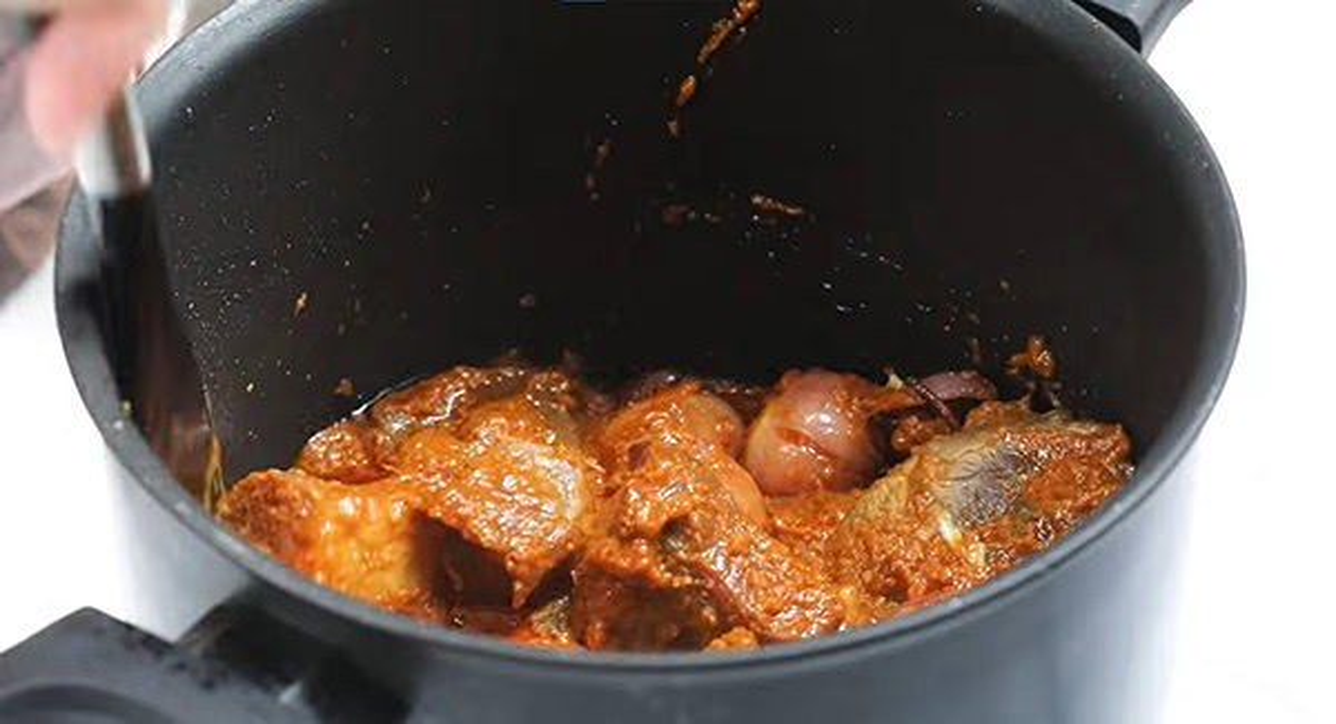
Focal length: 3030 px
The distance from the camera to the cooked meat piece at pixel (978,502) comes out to 23.9 inches.
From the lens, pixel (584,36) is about 24.9 inches away.
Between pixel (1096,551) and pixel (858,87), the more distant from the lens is pixel (858,87).
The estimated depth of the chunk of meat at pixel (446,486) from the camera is 23.6 inches.
